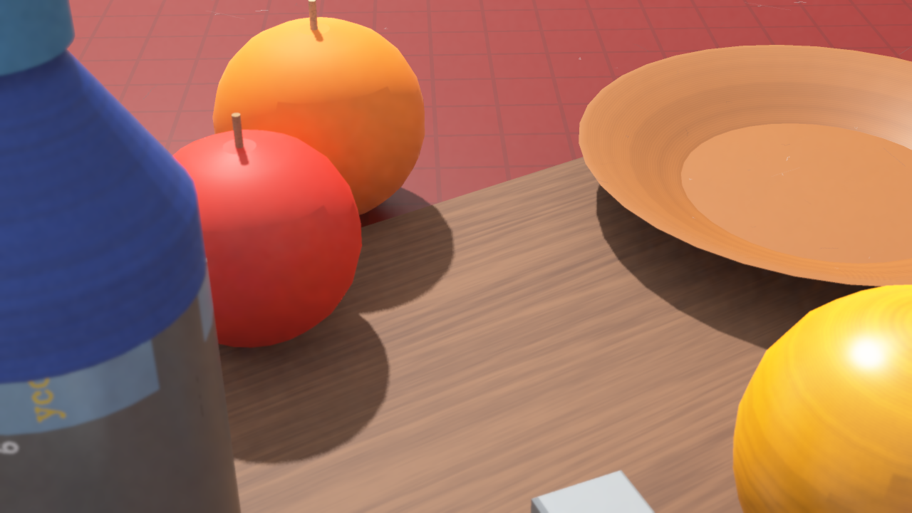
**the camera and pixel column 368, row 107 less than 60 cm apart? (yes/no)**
Yes

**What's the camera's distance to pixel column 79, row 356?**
Around 21.1 cm

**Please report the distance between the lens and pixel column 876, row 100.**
Around 49.0 cm

